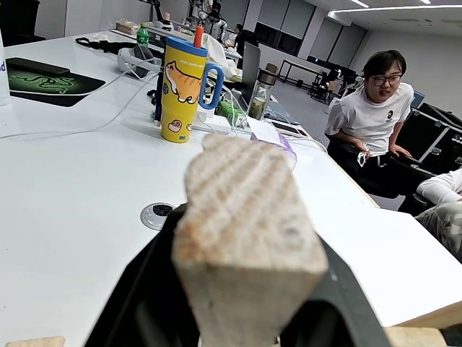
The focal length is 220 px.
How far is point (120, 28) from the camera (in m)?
1.580
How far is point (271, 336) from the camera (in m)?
0.065
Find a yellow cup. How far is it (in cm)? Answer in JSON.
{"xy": [186, 69], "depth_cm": 43.2}
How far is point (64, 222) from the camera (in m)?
0.269
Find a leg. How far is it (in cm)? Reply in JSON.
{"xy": [442, 220], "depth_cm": 66.6}
